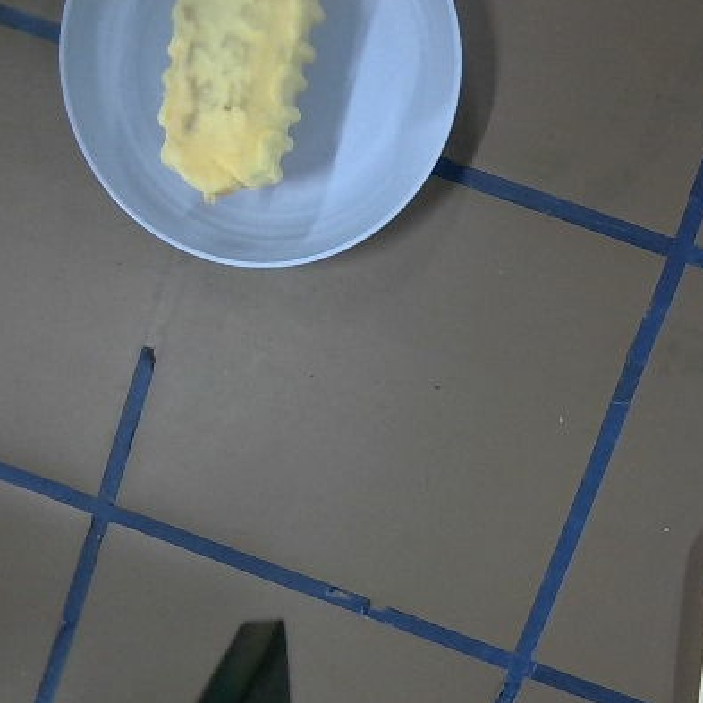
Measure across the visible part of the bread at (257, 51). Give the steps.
True span: about 6.5 cm
Edges: (172, 36), (309, 61)
Span in pixels = sqrt((309 - 172)^2 + (61 - 36)^2) = 139 px
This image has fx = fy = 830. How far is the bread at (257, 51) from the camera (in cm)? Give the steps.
Depth = focal length * true span / span in pixels = 830 * 6.5 / 139 = 38.8 cm
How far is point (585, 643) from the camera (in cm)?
44.7
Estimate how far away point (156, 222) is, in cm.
42.1
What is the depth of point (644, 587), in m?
0.44
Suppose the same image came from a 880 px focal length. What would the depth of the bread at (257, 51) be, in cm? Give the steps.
Depth = focal length * true span / span in pixels = 880 * 6.5 / 139 = 41.2 cm
